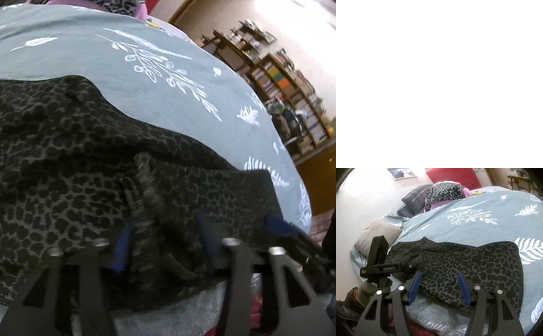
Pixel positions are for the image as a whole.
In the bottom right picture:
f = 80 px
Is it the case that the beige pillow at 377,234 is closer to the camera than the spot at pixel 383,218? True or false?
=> true
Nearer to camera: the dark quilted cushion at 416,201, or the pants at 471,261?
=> pants
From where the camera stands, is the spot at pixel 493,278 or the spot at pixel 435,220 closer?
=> spot at pixel 493,278
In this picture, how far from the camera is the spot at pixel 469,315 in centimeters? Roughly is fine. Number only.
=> 10
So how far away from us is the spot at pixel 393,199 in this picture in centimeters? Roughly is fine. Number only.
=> 107
